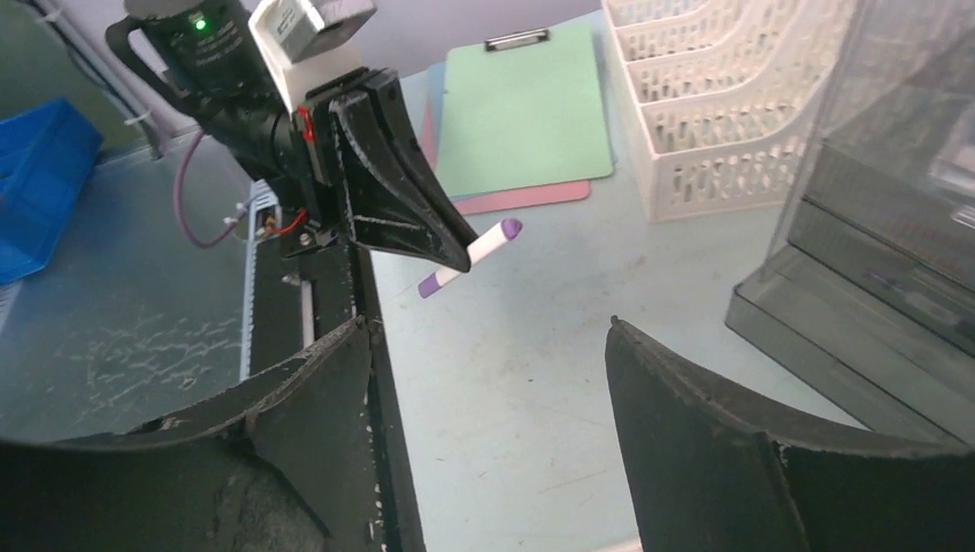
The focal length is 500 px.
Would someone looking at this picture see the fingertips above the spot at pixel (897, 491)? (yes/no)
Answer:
yes
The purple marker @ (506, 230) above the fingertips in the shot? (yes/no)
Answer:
yes
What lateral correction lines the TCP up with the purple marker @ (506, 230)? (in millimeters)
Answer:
10 mm to the right
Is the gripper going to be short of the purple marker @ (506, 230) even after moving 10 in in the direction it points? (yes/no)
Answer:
no
